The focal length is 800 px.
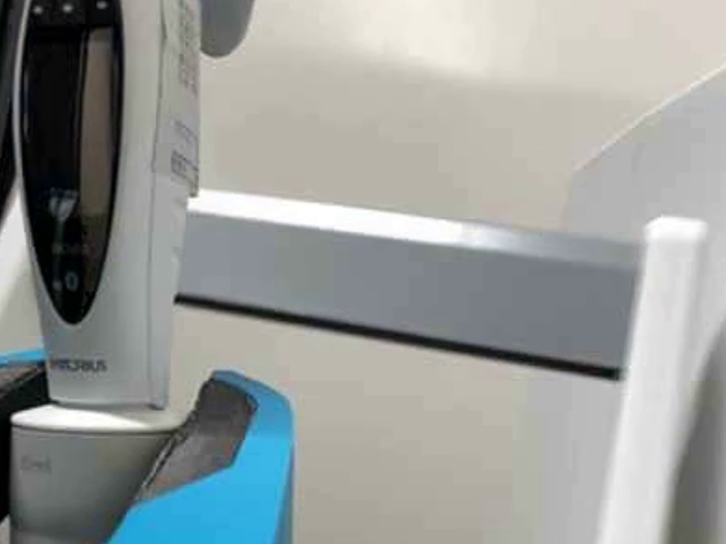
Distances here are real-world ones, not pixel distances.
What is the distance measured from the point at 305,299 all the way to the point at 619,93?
68.1 centimetres

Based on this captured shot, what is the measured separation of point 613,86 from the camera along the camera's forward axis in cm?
89.9

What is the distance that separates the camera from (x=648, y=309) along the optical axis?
0.941 ft

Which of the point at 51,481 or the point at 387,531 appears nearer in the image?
the point at 51,481

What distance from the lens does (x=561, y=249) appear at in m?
0.307

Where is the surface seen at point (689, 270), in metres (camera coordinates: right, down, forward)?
(0.116, 0.000, 0.290)

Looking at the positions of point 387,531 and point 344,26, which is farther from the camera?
point 344,26

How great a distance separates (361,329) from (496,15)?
716mm

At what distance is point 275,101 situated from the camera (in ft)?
3.260

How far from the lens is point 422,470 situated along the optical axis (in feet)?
2.791

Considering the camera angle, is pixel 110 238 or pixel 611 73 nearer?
pixel 110 238

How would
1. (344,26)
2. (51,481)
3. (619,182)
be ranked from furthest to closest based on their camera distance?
(344,26) → (619,182) → (51,481)

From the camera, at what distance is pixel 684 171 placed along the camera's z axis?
1.272 ft

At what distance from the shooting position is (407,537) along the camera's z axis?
0.841 m

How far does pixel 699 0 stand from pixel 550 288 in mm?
717

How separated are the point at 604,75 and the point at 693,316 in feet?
2.219

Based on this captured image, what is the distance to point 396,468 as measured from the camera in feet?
2.814

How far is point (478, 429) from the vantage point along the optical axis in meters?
0.843

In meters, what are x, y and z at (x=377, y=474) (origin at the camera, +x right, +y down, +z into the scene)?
(0.016, 0.219, 0.862)

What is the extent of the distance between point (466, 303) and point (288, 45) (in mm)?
762

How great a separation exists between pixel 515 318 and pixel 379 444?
23.36 inches

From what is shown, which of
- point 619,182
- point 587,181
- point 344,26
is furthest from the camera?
point 344,26

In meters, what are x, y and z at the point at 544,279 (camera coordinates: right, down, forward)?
(0.068, 0.003, 0.303)
